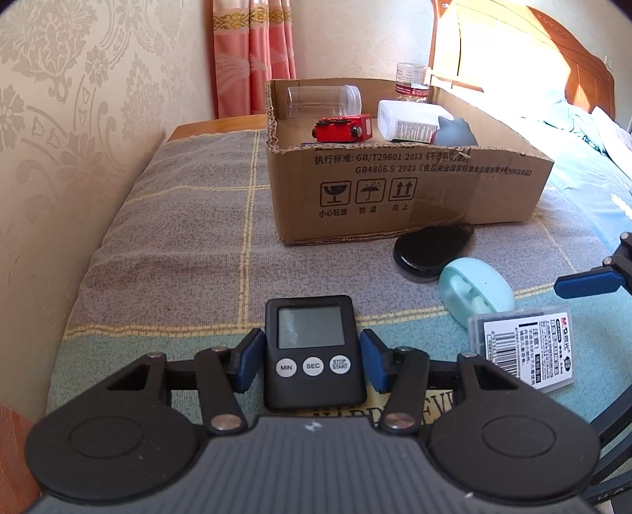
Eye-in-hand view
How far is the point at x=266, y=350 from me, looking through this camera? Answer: 0.148 m
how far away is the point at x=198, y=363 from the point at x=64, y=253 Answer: 0.187 m
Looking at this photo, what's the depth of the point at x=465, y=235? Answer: 0.213 m
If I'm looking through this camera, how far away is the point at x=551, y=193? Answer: 0.299 m
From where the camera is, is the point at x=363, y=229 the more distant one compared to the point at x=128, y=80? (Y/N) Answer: N
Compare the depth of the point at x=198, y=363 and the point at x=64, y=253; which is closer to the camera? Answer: the point at x=198, y=363
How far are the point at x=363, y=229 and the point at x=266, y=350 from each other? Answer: 0.115 m
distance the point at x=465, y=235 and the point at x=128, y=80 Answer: 0.407 m
